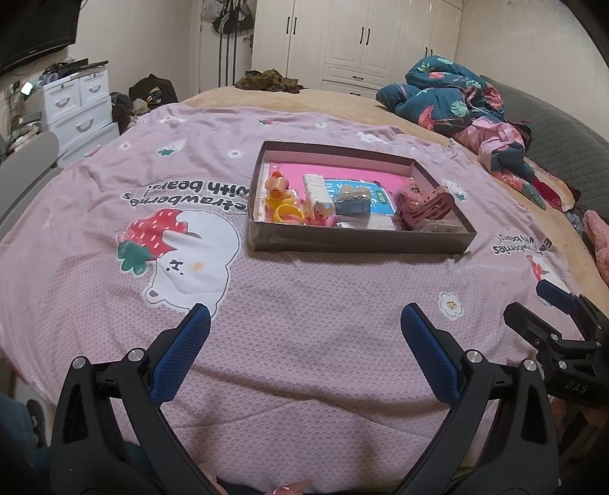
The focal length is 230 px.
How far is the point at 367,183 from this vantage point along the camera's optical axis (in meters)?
0.382

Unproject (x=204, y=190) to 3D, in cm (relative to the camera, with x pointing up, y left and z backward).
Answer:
(7.5, 14.3, -31.1)

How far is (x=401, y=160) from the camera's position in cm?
42.4

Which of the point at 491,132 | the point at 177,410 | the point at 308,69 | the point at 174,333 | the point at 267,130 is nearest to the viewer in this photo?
the point at 174,333

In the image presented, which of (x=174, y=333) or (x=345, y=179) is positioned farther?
(x=345, y=179)

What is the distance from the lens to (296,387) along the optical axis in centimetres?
14.2

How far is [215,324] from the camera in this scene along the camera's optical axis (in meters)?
0.172

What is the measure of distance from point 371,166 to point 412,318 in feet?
1.263

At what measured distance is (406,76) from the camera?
3.671ft

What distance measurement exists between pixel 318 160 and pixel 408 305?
1.174 ft

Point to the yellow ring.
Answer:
(287, 211)

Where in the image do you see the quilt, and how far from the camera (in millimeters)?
(304,362), 159 millimeters

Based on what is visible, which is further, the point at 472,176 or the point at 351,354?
the point at 472,176

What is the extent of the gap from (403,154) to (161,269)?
1.853 ft

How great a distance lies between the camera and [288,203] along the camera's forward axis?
29.0cm

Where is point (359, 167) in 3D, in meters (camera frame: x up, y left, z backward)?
(0.144, -0.106, -0.426)

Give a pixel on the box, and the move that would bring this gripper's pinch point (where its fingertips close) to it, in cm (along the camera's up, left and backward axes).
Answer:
[357, 240], offset (3.7, -5.7, -11.4)

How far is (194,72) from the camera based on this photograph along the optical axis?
2.391 metres

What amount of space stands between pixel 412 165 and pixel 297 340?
0.415 metres

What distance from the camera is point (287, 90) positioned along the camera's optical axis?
1.237m
